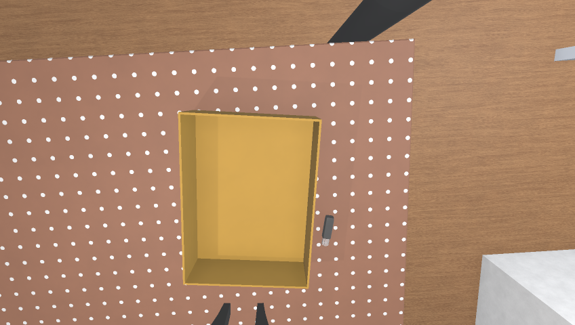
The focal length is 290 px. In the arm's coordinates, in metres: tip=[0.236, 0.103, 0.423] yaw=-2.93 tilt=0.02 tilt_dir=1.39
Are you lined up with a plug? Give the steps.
Plug: pixel (327, 229)
Spot straight below the gripper: (270, 157)
Gap right in the image: about 0.106 m
Gap up in the image: about -0.130 m
Image right, in the arm's axes = (cos(yaw), sin(yaw)) = (cos(-2.93), sin(-2.93)) = (-0.978, -0.210)
Image up, in the arm's axes = (-sin(yaw), cos(yaw)) = (0.210, -0.978)
Move = gap right * image right + gap up * image up = 0.106 * (-0.978, -0.210) + (-0.130) * (0.210, -0.978) = (-0.131, 0.105) m
Goal = tip + move = (0.236, 0.103) + (-0.131, 0.105) = (0.105, 0.208) m
Length of the move = sqrt((-0.131)^2 + 0.105^2) = 0.168 m
Lined up (within 0.02 m)? 0.168 >= 0.02, so no
